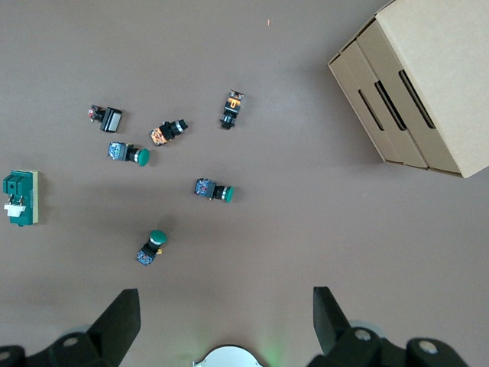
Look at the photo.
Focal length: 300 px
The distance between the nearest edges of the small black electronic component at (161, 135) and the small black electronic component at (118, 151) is 2.3 centimeters.
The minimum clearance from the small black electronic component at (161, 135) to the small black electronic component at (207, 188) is 9.8 centimeters.
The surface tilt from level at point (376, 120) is 89 degrees.
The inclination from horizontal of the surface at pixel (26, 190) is 77 degrees.
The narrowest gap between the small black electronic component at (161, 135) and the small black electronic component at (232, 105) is 7.0 centimeters.
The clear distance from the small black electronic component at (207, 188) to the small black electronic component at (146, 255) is 12.2 centimeters.
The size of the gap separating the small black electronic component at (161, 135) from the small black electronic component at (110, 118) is 7.2 centimeters.
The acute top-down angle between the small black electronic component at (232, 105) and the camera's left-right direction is 68 degrees.
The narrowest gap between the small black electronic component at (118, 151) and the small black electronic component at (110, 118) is 2.0 centimeters.
